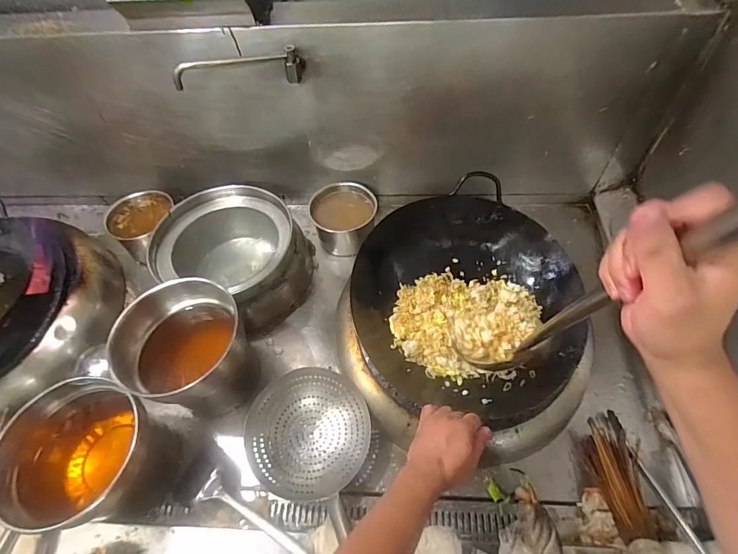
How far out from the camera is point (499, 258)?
85.6 cm

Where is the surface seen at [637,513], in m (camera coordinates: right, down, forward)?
(0.439, 0.385, 0.650)

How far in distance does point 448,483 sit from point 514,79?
0.922 meters

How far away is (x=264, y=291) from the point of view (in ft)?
3.033

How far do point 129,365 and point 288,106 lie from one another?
26.66 inches

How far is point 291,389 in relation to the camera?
0.851 meters

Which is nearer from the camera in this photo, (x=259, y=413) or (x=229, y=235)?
(x=259, y=413)

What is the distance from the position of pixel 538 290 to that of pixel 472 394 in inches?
10.61

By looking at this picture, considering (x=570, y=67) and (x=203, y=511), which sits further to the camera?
(x=570, y=67)

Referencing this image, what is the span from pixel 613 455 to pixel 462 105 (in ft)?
2.825

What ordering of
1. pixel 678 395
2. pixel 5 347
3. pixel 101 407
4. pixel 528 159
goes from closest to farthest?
pixel 678 395, pixel 101 407, pixel 5 347, pixel 528 159

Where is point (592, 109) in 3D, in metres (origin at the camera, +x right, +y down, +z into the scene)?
(0.537, -0.402, 0.958)

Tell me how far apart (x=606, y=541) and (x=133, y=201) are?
128.5cm

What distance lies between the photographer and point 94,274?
3.269 feet

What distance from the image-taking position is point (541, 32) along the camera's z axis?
901 mm

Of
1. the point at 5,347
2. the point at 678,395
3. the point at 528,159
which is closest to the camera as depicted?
the point at 678,395

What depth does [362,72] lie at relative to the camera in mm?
959

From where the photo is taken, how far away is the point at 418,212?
0.825m

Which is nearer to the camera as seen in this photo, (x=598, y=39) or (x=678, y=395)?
(x=678, y=395)

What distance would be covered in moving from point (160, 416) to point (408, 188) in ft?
2.777

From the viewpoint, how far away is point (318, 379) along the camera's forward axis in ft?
2.811

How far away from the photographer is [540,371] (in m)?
0.723

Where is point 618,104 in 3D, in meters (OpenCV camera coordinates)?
(0.578, -0.400, 0.923)
